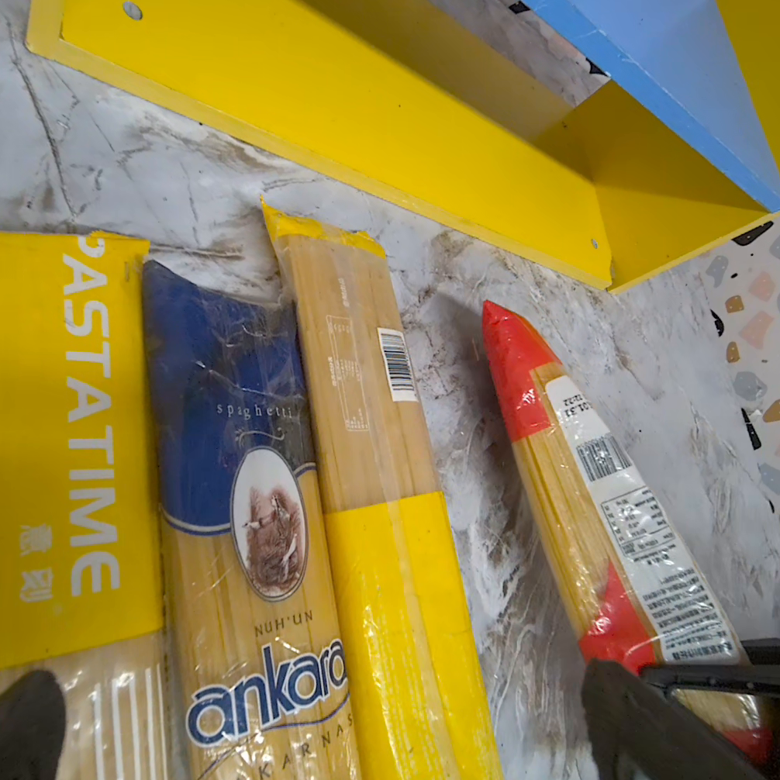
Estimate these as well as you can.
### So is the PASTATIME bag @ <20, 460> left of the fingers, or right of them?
Left.

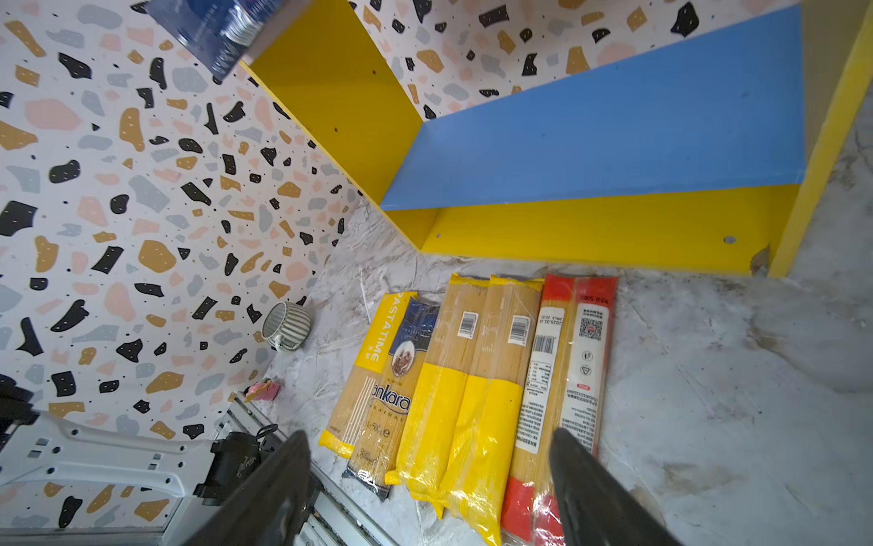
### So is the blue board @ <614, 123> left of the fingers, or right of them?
Right.

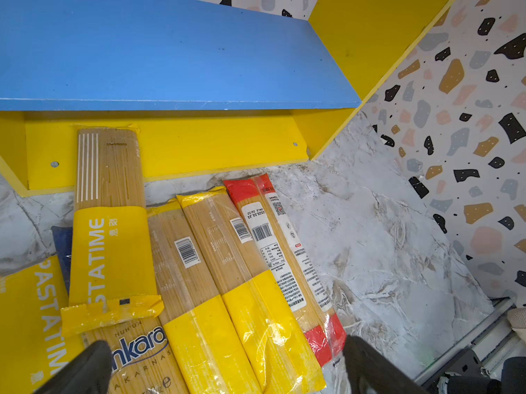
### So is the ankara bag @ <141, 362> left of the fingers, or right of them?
Left.

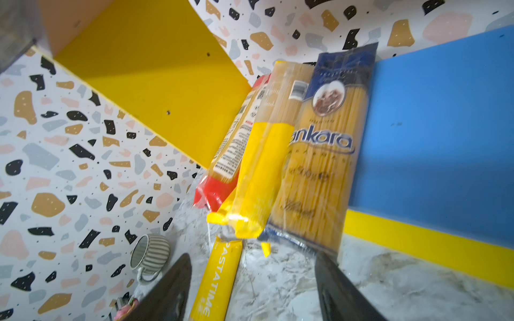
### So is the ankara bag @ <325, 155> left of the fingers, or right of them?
Right.

